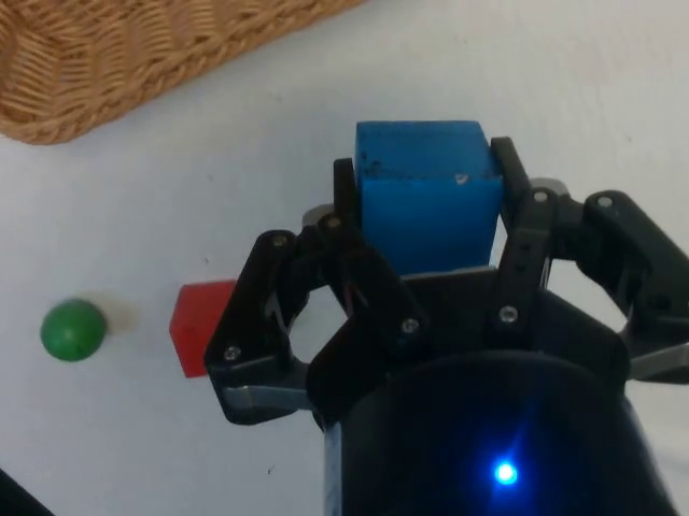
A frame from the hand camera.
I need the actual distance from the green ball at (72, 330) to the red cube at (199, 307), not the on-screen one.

91 mm.

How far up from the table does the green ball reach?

42 mm.

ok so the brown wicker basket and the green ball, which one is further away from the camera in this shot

The green ball.

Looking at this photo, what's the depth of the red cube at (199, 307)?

466 mm.

